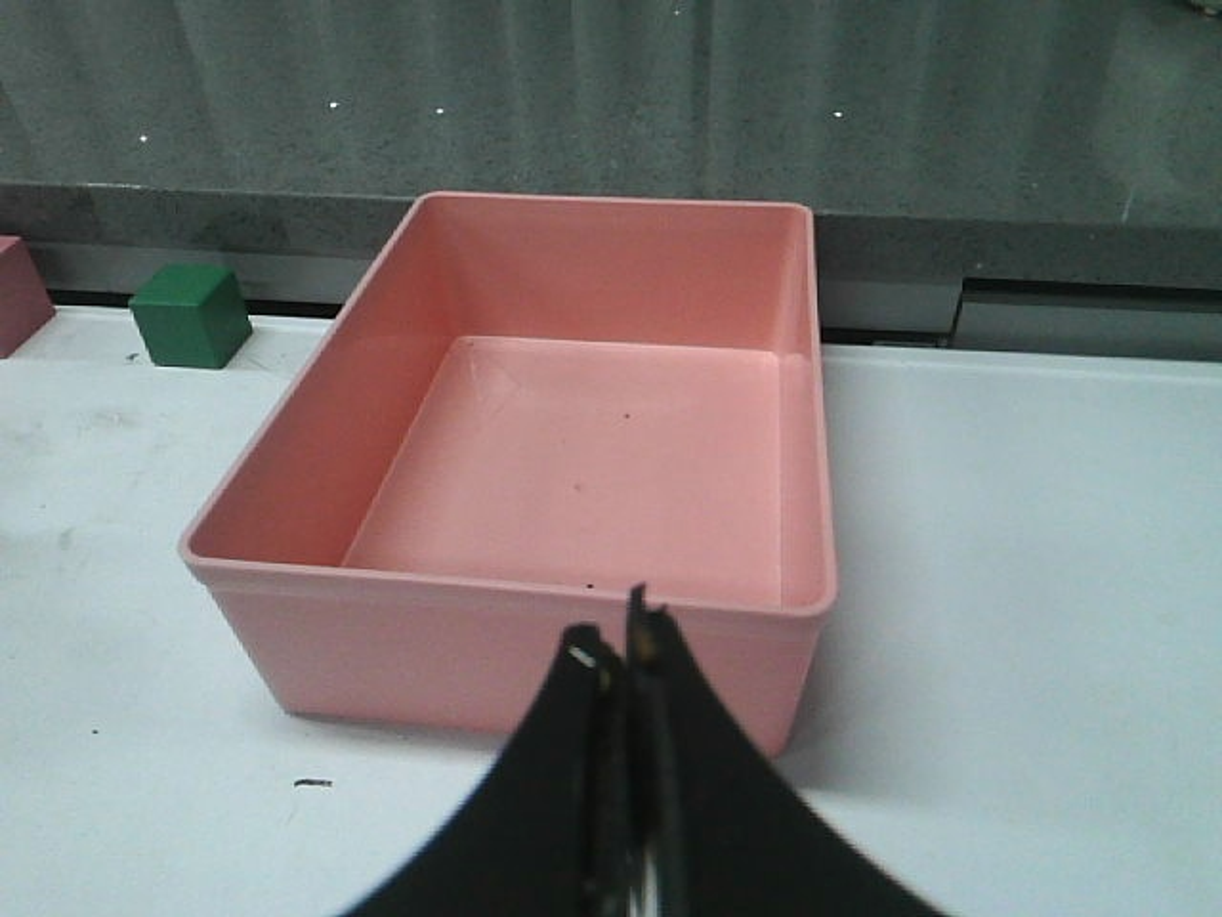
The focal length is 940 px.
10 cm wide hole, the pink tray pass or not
no
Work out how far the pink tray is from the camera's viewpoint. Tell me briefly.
The z-distance from the camera to the pink tray is 35.3 cm.
